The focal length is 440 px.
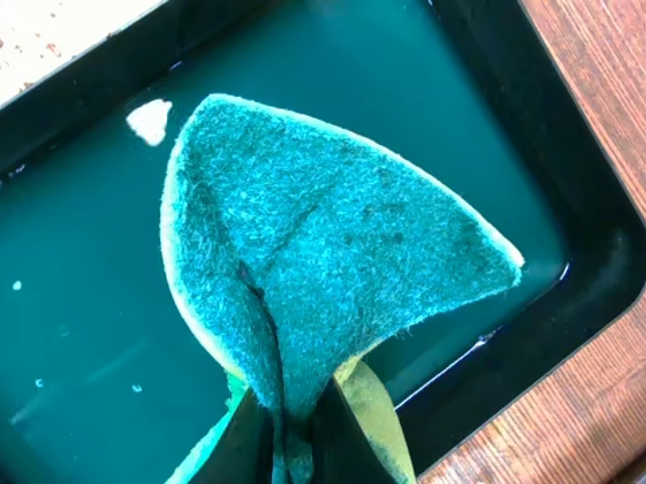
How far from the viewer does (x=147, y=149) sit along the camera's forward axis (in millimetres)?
171

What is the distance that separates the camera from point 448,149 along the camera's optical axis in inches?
7.78

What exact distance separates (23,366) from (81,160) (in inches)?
3.34

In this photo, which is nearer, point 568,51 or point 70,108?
point 70,108

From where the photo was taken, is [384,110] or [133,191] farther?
[384,110]

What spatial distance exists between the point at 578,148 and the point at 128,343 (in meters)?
0.195

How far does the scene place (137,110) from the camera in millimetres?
169

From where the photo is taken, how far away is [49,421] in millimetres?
168

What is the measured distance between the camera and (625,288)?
0.179 m

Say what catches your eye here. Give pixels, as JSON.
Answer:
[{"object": "teal-green sponge", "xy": [329, 256]}]

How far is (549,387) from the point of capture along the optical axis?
0.720ft

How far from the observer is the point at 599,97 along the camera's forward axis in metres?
0.218

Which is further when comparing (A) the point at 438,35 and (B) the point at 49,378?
(A) the point at 438,35

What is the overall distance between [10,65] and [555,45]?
0.783 ft

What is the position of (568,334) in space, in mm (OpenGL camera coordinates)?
(97, -37, -179)

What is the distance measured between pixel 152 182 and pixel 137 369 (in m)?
0.077

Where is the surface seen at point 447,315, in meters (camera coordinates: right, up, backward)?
(0.056, -0.033, -0.202)

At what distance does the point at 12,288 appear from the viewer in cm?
16.2
